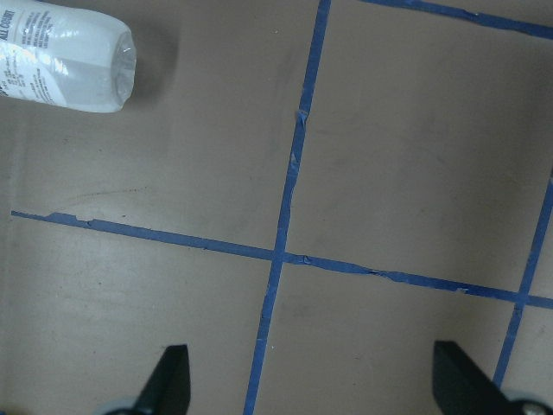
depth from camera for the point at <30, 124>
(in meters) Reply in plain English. Looking through the camera, the point at <30, 124> is about 0.357 meters away.
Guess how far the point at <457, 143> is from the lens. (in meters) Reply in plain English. The z-distance from the camera to the point at <457, 143> is 0.360 meters.
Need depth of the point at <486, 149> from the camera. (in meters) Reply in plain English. Judging by eye, the point at <486, 149> is 0.361 meters from the camera.
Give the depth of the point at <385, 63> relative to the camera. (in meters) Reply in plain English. In this image, the depth of the point at <385, 63> is roughly 0.350 meters.
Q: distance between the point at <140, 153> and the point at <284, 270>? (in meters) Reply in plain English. The actual distance between the point at <140, 153> and the point at <284, 270> is close to 0.170 meters.
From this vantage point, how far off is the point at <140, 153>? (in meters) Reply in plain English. The camera sees the point at <140, 153> at a depth of 0.361 meters.
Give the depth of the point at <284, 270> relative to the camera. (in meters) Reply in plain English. From the lens, the point at <284, 270> is about 0.377 meters away.
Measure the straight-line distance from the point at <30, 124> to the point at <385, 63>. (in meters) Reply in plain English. The estimated distance from the point at <385, 63> to the point at <30, 124> is 0.321 meters.
